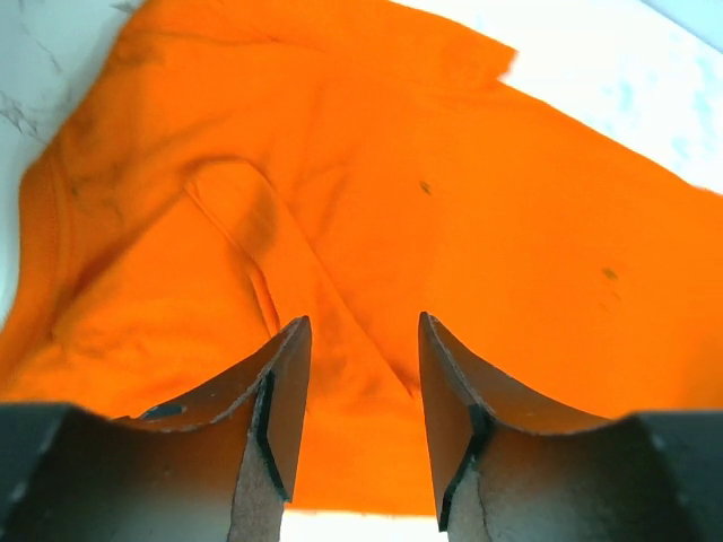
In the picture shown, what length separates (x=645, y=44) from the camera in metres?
0.378

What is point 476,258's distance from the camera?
0.321 metres

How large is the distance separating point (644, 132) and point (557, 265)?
0.151 meters

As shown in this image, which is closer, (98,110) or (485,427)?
(485,427)

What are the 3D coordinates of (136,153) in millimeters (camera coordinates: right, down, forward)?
(-124, -64, 236)

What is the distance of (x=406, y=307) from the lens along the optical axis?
11.86 inches

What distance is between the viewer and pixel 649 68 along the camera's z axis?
381 mm

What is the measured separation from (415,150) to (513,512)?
0.265m

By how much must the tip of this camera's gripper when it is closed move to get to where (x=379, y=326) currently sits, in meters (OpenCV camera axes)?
(0.009, 0.018, 0.145)

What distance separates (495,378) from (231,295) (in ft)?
0.631

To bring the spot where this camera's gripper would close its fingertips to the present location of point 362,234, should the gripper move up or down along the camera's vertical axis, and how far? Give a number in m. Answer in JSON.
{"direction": "up", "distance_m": 0.043}

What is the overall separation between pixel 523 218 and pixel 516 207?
1.1 cm

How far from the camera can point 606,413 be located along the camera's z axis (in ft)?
1.226

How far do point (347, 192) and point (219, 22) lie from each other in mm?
120

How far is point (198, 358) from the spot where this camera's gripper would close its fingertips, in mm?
138

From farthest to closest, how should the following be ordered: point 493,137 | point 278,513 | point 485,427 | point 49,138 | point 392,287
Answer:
1. point 493,137
2. point 392,287
3. point 49,138
4. point 278,513
5. point 485,427

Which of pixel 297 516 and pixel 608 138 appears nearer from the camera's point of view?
pixel 297 516

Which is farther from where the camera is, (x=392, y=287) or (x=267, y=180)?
(x=392, y=287)

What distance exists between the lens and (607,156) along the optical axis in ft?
1.194

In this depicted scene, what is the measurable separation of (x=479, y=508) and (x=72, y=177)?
24.3 cm

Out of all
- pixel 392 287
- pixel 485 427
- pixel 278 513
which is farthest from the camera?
pixel 392 287

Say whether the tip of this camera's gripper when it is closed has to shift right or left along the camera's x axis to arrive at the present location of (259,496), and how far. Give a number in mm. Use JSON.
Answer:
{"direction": "left", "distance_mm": 18}

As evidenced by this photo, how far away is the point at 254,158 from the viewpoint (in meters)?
0.259

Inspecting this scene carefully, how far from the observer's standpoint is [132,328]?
23.0 centimetres

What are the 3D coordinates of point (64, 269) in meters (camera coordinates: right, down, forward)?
(-0.155, -0.002, 0.225)

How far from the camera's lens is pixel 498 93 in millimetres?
314

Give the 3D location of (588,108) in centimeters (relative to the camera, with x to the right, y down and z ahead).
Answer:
(17.9, -13.3, 35.7)
